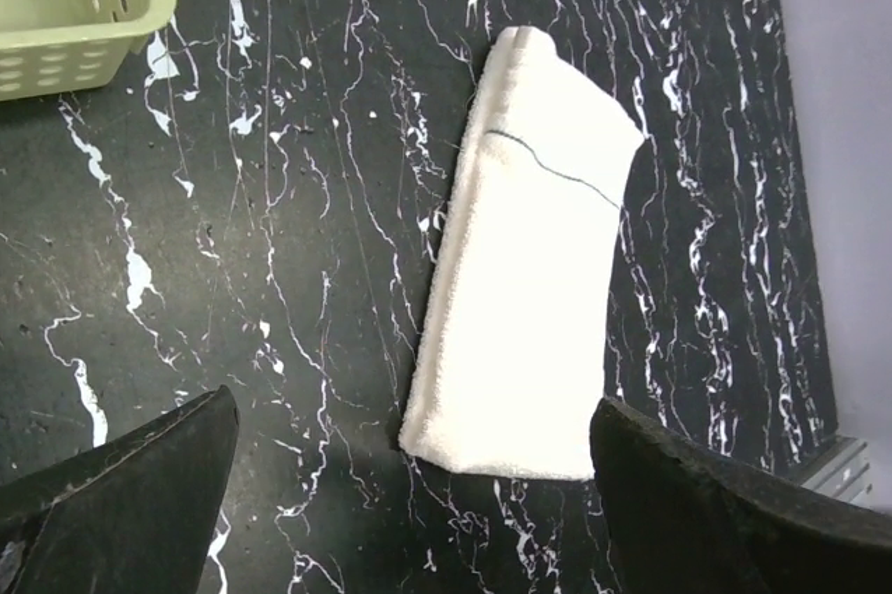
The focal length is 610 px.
The longest visible dimension of the white towel @ 508,383 is 28.7 cm.
